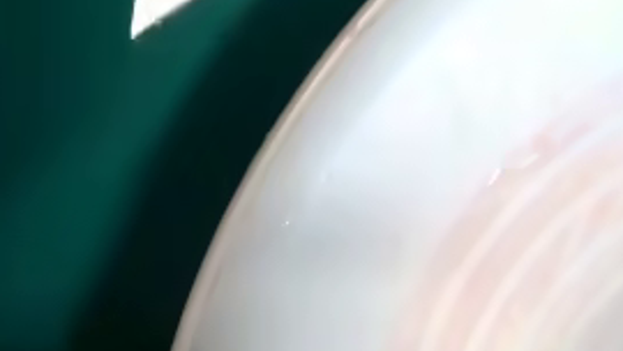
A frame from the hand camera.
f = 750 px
Question: I want to know how far the plate at [573, 160] is from the camera. Answer in centimeters. Just the number.
Answer: 10.9

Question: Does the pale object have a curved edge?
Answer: Yes, it does.

Question: What's the distance from my viewpoint to the spot at pixel [324, 347], in centimeters? Just the number.
Answer: 10.2

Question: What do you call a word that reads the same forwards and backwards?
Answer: A palindrome

Question: i need the depth for the spot at pixel [137, 160]
Answer in centimeters. Just the number.
Answer: 9.0

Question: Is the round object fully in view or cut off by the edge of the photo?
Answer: It is cut off by the edge of the photo.

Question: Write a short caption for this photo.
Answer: Close-up of a pale, round dish on dark green

